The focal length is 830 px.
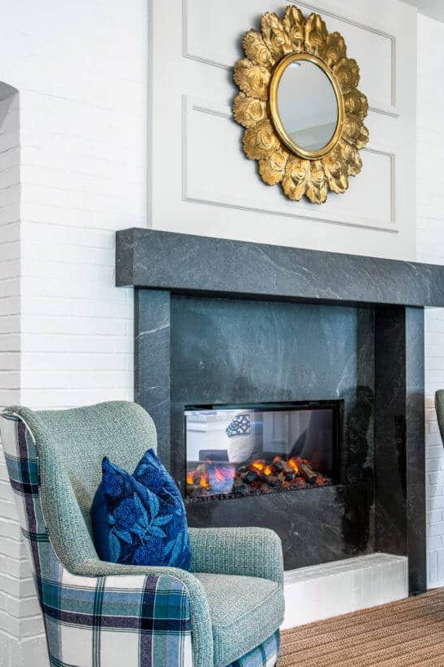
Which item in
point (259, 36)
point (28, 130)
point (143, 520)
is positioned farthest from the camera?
point (259, 36)

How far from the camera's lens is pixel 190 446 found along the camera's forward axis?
11.5 feet

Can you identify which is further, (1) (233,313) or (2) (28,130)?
(1) (233,313)

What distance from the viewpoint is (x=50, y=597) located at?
2196 mm

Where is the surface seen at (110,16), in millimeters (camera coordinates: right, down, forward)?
(-417, -1183, 3115)

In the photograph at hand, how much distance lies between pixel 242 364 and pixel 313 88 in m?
1.29

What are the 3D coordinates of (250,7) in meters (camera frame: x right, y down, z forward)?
(0.12, -1.39, 3.56)

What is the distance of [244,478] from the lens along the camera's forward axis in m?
3.70

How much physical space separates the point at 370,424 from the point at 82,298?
179 centimetres

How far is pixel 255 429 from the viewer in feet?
12.3

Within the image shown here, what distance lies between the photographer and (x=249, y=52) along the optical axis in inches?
139

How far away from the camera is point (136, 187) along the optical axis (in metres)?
3.19

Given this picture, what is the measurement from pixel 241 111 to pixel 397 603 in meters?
2.36

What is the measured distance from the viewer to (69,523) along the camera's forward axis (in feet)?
7.17

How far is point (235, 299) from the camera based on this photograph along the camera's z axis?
3.58 meters

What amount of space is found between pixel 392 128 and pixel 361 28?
0.49 m

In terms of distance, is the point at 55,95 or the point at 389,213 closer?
the point at 55,95

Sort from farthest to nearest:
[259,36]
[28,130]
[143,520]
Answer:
[259,36] > [28,130] > [143,520]

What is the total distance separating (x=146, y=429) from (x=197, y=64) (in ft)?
5.08

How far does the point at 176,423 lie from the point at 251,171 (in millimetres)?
1119

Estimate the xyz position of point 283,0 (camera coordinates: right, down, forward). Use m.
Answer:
(0.27, -1.47, 3.69)

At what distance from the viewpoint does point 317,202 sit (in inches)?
148
